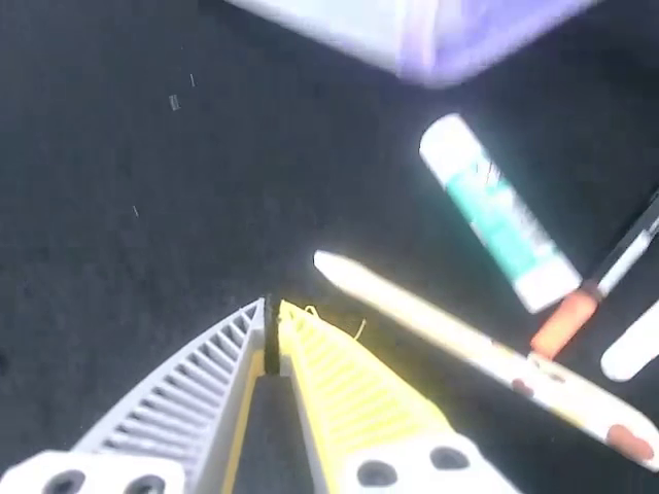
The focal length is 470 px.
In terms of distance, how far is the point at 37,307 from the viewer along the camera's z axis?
0.706ft

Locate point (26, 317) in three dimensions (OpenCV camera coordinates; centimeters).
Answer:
(-13.3, 3.5, 21.4)

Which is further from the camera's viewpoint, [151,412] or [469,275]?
[469,275]

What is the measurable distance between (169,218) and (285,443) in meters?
0.116

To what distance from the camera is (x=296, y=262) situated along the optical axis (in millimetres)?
207

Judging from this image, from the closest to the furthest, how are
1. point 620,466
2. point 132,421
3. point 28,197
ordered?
point 132,421
point 620,466
point 28,197

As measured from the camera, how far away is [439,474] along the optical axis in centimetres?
7.3

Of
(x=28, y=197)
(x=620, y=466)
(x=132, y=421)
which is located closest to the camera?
(x=132, y=421)

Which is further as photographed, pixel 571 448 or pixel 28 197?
pixel 28 197

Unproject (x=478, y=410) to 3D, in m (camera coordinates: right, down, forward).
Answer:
(0.059, 0.062, 0.173)

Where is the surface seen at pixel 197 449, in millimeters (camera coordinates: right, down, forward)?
(-20, 35, 79)

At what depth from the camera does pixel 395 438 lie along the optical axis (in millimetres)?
81

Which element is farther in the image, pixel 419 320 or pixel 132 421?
pixel 419 320

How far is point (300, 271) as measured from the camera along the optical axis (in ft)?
0.671

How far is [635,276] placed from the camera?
0.605ft

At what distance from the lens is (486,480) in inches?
2.88

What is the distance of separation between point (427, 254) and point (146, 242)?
0.426ft

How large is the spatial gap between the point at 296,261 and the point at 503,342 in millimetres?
90

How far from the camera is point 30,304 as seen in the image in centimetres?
21.6

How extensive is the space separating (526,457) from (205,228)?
16.0 centimetres

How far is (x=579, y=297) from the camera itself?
0.595ft

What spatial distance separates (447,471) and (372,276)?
0.415 feet

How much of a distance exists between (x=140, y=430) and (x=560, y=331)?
0.508 feet
